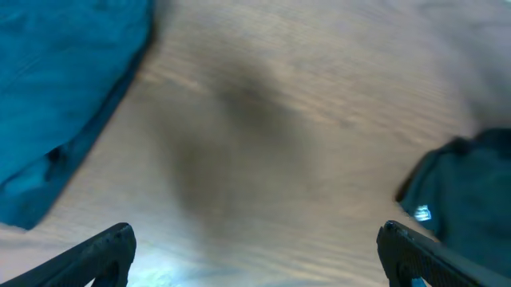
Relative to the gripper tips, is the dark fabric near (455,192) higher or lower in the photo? higher
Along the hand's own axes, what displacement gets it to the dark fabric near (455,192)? 26.2 cm right / 13.5 cm down / 20.7 cm forward
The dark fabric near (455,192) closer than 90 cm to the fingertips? yes
